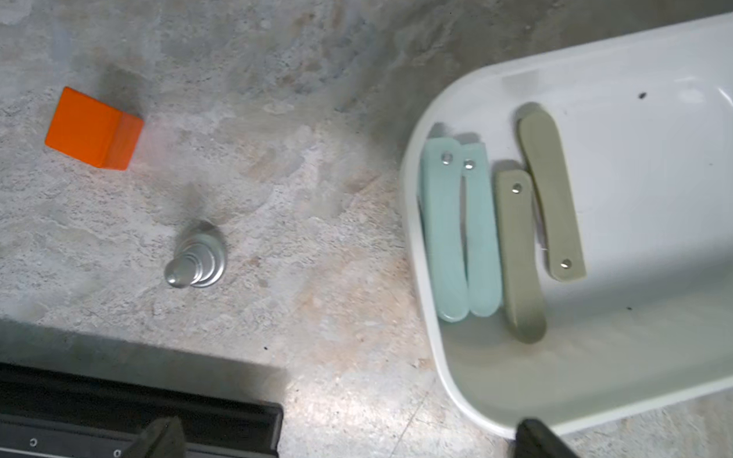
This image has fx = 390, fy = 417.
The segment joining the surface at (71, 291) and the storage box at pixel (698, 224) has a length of 38.5 centimeters.
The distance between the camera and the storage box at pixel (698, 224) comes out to 26.4 centimeters.
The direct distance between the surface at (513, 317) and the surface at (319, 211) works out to 13.0 centimeters.
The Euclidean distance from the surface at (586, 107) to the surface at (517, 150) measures 4.9 centimeters.
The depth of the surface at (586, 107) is 24.5 centimeters.
